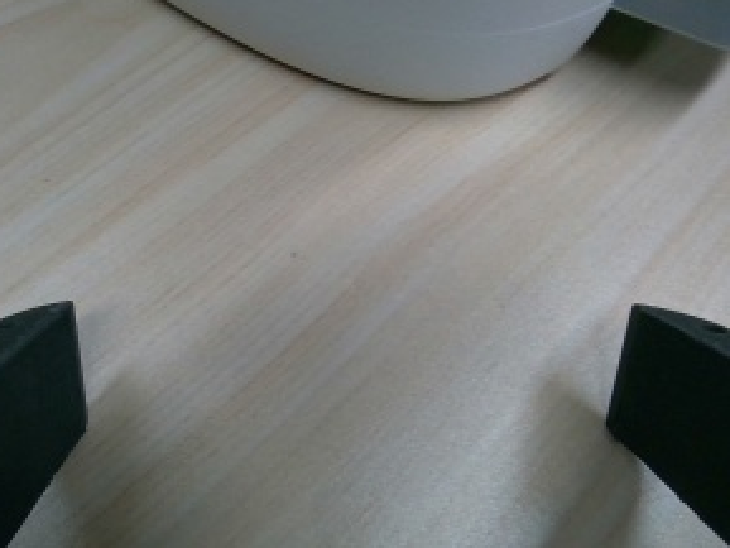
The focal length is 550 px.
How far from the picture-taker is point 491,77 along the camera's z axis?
0.125 m

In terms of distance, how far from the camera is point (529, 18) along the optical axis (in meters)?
0.113

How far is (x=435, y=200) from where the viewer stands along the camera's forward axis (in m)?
0.122

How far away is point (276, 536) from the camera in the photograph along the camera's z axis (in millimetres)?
87

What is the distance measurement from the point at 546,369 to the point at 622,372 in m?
0.019

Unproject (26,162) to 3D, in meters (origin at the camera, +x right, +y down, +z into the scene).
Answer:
(-0.076, -0.025, 0.116)

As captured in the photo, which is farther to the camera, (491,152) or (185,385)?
(491,152)

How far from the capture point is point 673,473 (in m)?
0.080

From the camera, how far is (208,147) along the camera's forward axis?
0.123 m

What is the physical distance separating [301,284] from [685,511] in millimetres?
77

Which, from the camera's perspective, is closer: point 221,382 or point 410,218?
point 221,382

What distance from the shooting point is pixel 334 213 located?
0.118m

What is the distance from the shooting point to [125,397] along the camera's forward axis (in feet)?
0.309

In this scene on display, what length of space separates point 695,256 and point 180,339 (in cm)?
10.7

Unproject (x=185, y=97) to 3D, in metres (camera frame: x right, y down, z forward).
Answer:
(-0.044, -0.043, 0.130)

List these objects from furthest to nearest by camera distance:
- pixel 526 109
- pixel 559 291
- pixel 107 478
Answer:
pixel 526 109 → pixel 559 291 → pixel 107 478

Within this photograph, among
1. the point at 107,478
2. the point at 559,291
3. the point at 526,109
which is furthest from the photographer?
the point at 526,109

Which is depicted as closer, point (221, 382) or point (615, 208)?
point (221, 382)

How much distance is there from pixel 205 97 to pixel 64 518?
9.6 centimetres

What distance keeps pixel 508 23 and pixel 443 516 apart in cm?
9.3

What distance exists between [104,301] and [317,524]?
58 millimetres

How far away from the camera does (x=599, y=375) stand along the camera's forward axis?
0.352 ft

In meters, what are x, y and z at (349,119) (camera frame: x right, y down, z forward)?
(-0.004, -0.036, 0.131)
